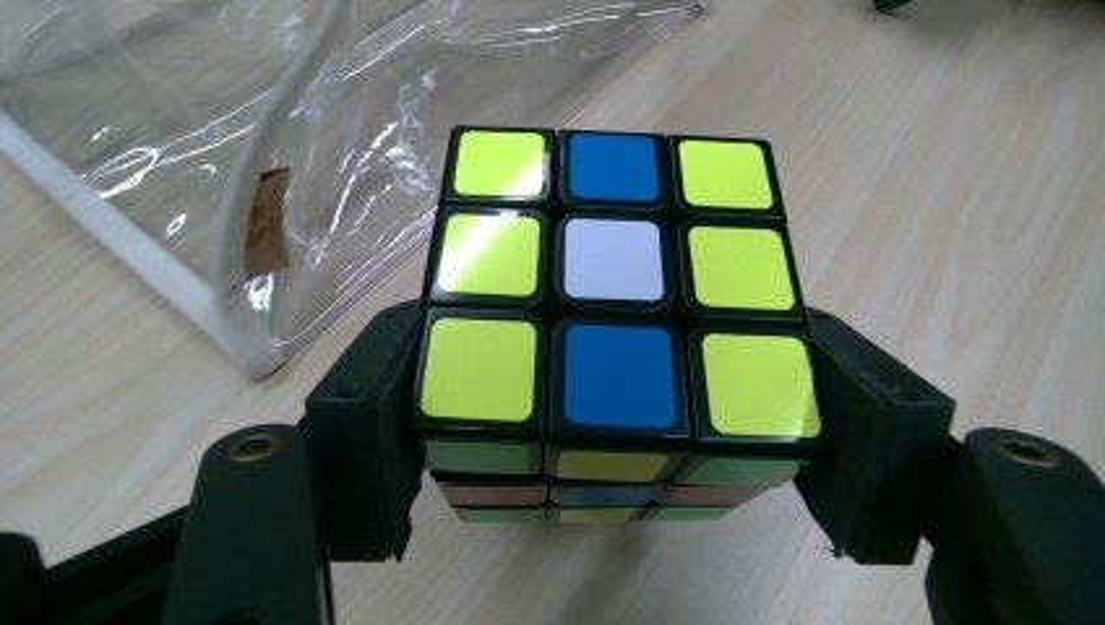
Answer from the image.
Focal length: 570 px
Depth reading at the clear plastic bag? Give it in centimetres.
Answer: ~15.2 centimetres.
